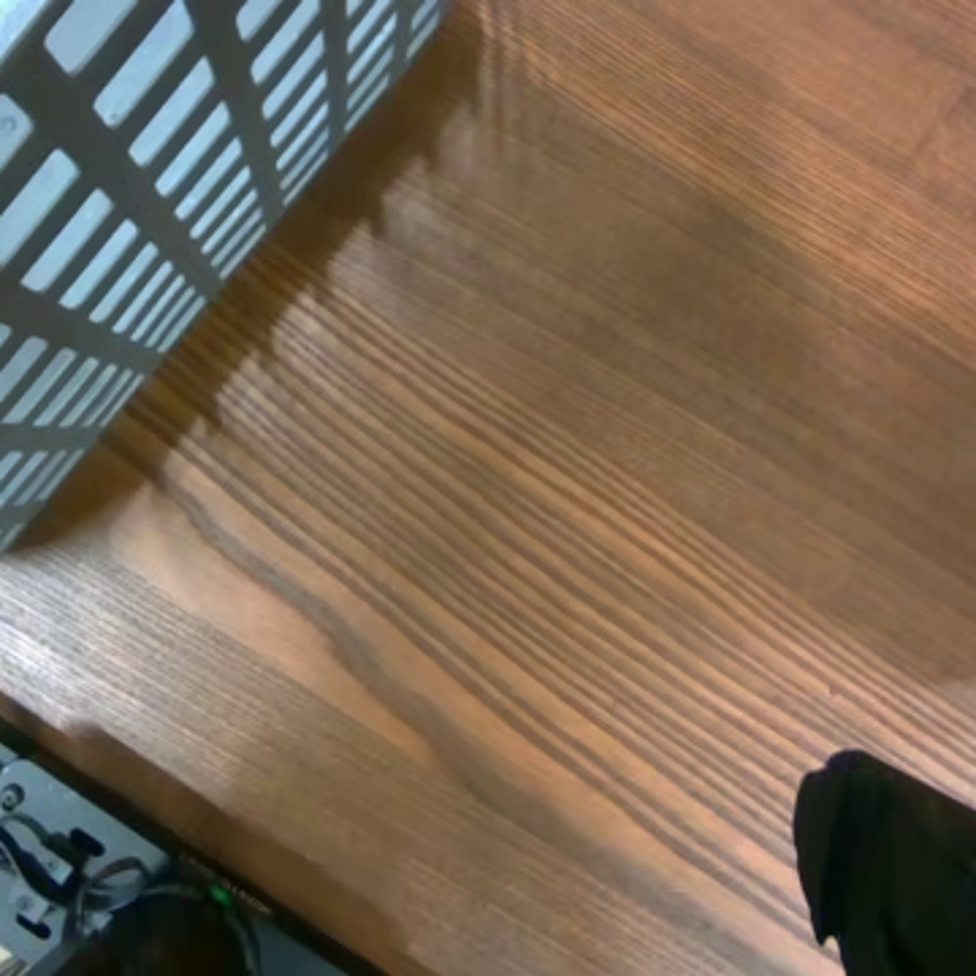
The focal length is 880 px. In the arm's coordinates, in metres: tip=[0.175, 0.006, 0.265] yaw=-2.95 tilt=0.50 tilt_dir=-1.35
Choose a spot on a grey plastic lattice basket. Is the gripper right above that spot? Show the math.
Grey plastic lattice basket: pixel (25, 161)
Going straight down, the gripper lands at: (406, 596)
Offset right in the image ≈ -0.066 m
Offset up in the image ≈ 0.094 m
Image right, in the arm's axes = (cos(yaw), sin(yaw)) = (cos(-2.95), sin(-2.95)) = (-0.982, -0.190)
Image up, in the arm's axes = (-sin(yaw), cos(yaw)) = (0.190, -0.982)
Move = offset right * image right + offset up * image up = -0.066 * (-0.982, -0.190) + 0.094 * (0.190, -0.982) = (0.083, -0.080) m
Target = tip + move = (0.175, 0.006) + (0.083, -0.080) = (0.258, -0.074) m
Distance to move = sqrt(0.083^2 + (-0.080)^2) = 0.115 m
Lined up (within 0.02 m)? 0.115 >= 0.02, so no
